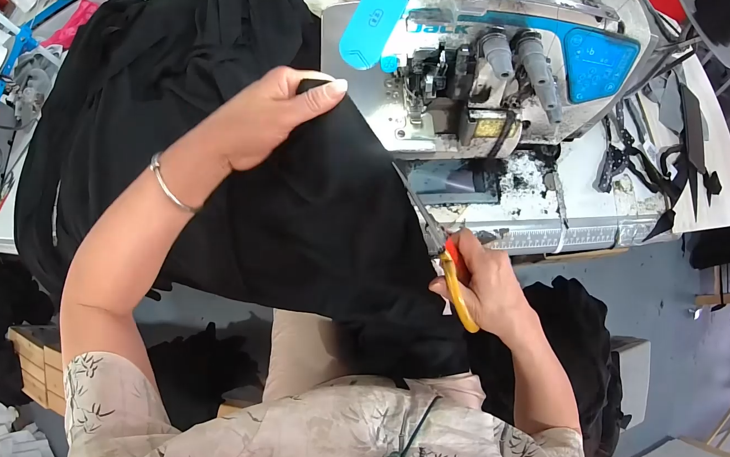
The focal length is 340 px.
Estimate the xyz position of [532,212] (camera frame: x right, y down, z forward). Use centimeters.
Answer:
(22.1, -1.9, 40.6)

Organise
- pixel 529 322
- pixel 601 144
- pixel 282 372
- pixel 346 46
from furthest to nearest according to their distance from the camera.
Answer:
pixel 282 372, pixel 601 144, pixel 529 322, pixel 346 46

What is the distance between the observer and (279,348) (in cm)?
55.2

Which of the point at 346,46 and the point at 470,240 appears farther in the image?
the point at 470,240

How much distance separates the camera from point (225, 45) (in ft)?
1.300

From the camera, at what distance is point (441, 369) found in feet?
1.597

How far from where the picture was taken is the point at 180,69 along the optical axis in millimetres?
426

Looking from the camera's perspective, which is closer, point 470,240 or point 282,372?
point 470,240

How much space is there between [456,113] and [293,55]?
0.243 metres

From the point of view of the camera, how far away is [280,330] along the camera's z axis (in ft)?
1.836

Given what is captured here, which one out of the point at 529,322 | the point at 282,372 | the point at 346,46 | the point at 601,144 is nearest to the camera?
the point at 346,46

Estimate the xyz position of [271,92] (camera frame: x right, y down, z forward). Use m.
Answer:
(-0.068, -0.103, 0.233)

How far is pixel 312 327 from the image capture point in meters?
0.539

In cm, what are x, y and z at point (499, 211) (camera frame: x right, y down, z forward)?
(17.2, -2.0, 40.9)

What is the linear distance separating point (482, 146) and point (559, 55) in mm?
149

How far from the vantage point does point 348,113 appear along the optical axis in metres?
0.248

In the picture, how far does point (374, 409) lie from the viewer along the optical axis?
0.926 feet

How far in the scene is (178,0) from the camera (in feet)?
1.482

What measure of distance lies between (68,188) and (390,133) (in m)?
0.517

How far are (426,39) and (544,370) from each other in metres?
0.339

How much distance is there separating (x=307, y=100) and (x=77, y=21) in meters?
1.096

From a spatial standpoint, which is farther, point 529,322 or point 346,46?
point 529,322

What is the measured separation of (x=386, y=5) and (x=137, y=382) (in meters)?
0.338
